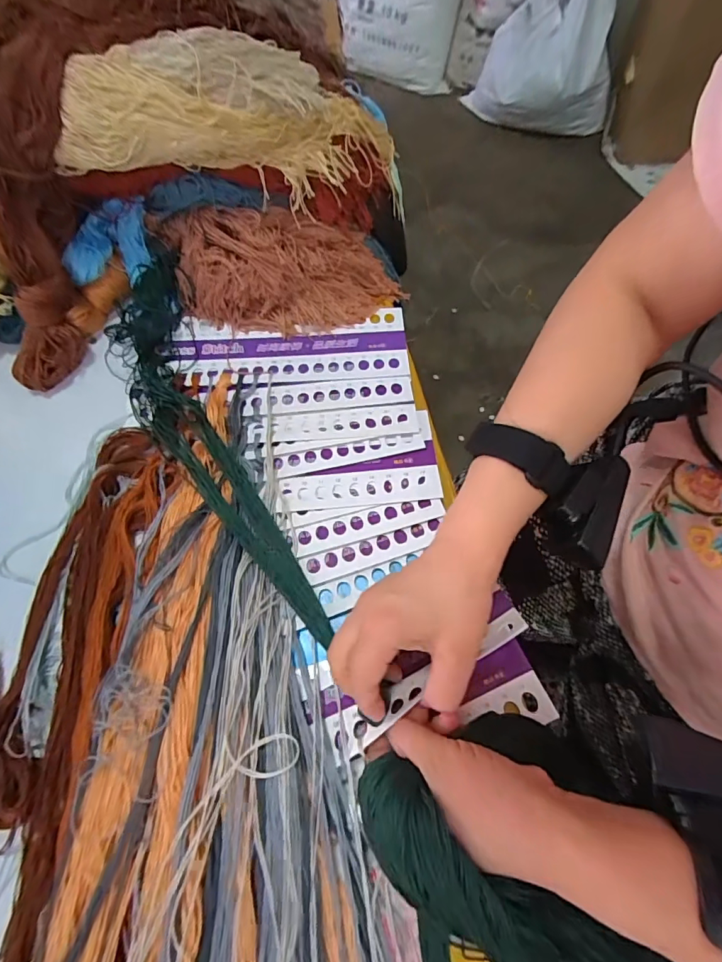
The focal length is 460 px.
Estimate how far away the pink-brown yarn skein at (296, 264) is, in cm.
41.7
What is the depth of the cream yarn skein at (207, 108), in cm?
36.3
